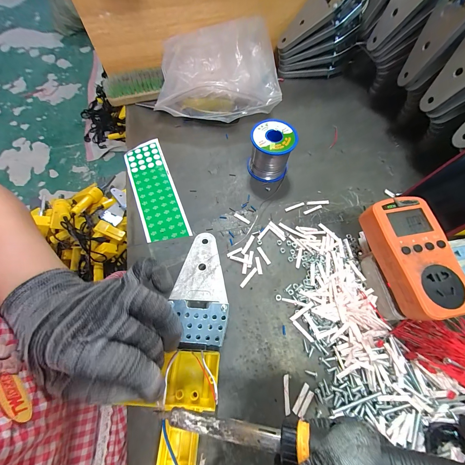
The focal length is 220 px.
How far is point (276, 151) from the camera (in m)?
0.31
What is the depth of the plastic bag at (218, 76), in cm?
38.4
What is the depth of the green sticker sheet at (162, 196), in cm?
34.0
